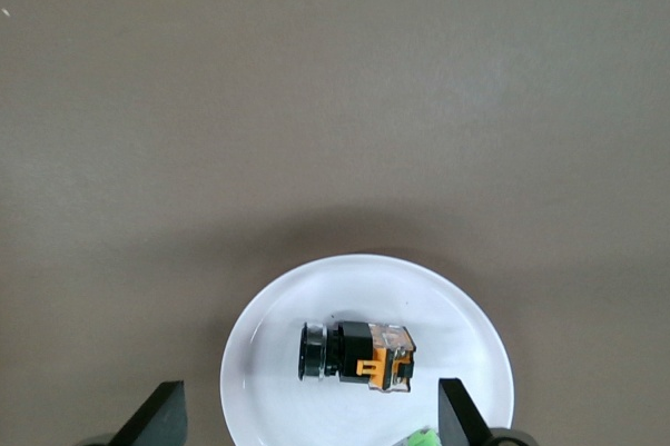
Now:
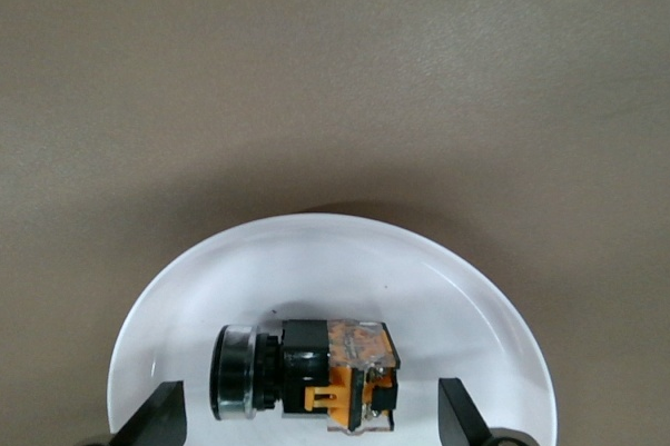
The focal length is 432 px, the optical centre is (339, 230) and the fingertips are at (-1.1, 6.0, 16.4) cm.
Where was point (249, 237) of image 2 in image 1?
[320, 267]
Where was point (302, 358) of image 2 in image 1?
[356, 343]
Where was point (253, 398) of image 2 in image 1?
[325, 367]
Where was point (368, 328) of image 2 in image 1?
[395, 329]
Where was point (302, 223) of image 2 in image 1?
[356, 259]
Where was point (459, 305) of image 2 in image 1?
[453, 316]
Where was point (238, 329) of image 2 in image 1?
[315, 325]
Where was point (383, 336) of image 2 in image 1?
[404, 333]
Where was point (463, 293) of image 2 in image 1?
[456, 308]
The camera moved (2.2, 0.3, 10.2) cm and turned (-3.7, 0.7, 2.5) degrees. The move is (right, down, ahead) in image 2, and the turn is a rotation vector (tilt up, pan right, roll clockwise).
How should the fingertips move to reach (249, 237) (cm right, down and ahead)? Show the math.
Same point in image 1: (320, 267)
Lens distortion: small
With the camera's turn undone = (320, 267) rotated by (3.7, -0.7, -2.5) degrees = (316, 240)
Shift in x = 316 - 249 = 67 px
Pixels from centre = 316 - 339 = -23 px
Depth = (focal length × move right - pixels from centre × move ahead) / shift = (432 × 2.2 - (-23) × 10.2) / 67 = (950.4 - (-234.6)) / 67 = 1185 / 67 = 17.7 cm
Right of the camera = (x - centre x) × depth / focal length = (249 - 339) × 17.7 / 432 = -3.7 cm
Down from the camera = (y - centre y) × depth / focal length = (237 - 230) × 17.7 / 432 = 0.3 cm
Offset = (right, down, depth) - fingertips = (-3.7, 0.3, 17.7) - (-1.1, 6.0, 16.4) = (-2.6, -5.7, 1.3) cm
Between the fingers? no
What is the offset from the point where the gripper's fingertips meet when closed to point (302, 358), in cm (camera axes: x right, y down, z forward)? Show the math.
Same point in image 1: (356, 343)
Lens distortion: small
With the camera's turn undone = (356, 343) rotated by (3.7, -0.7, -2.5) degrees = (355, 313)
Shift in x = 355 - 302 = 53 px
Pixels from centre = 355 - 339 = 16 px
Depth = (focal length × move right - pixels from centre × move ahead) / shift = (432 × 2.2 - 16 × 10.2) / 53 = (950.4 - 163.2) / 53 = 787.2 / 53 = 14.9 cm
Right of the camera = (x - centre x) × depth / focal length = (302 - 339) × 14.9 / 432 = -1.3 cm
Down from the camera = (y - centre y) × depth / focal length = (358 - 230) × 14.9 / 432 = 4.4 cm
Offset = (right, down, depth) - fingertips = (-1.3, 4.4, 14.9) - (-1.1, 6.0, 16.4) = (-0.2, -1.6, -1.5) cm
Between the fingers? maybe
